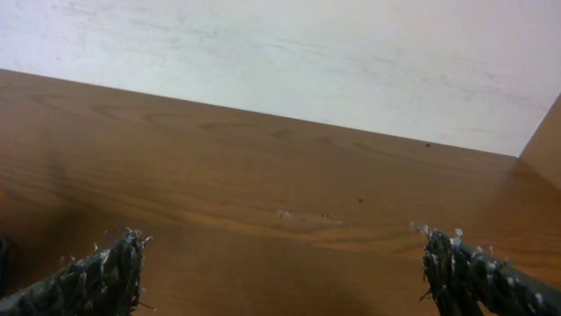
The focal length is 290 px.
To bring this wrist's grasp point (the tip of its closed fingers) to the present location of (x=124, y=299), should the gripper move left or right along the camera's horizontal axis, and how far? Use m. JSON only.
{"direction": "left", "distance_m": 0.047}

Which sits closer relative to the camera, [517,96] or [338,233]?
[338,233]

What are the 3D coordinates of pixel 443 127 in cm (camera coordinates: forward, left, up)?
(60.0, -35.3, 6.2)

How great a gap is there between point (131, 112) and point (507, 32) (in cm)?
69.8

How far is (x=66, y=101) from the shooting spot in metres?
0.51

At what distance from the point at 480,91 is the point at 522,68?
0.08m

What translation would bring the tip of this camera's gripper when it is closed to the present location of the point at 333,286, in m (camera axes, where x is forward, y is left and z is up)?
(0.185, -0.055, -0.093)

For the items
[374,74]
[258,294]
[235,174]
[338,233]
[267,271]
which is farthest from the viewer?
[374,74]

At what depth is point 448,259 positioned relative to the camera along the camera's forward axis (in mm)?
80

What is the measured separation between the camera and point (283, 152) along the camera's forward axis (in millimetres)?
485

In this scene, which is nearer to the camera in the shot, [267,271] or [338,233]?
[267,271]

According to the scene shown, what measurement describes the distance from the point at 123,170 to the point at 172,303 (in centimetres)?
20.8

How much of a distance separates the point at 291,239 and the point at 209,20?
422 millimetres

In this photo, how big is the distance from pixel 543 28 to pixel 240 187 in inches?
23.69

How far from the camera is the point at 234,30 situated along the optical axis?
529mm

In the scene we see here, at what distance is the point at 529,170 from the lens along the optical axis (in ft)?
1.92

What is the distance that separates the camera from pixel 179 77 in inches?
22.66

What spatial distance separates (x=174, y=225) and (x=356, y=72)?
1.421ft

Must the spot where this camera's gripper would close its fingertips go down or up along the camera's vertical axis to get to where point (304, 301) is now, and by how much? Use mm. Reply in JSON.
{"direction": "down", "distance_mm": 99}

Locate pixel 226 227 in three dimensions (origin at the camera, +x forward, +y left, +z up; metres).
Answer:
(0.322, 0.058, -0.080)

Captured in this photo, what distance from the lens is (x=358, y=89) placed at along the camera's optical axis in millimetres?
571

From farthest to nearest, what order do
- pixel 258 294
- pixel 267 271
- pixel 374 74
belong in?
pixel 374 74, pixel 267 271, pixel 258 294

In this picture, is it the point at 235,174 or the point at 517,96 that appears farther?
the point at 517,96

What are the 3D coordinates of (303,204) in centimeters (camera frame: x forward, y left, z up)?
(37.8, -3.4, -6.3)

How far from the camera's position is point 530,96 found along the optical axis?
56.0cm

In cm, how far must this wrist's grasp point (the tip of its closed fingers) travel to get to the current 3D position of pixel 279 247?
22.5

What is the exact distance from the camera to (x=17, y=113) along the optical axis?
0.45 m
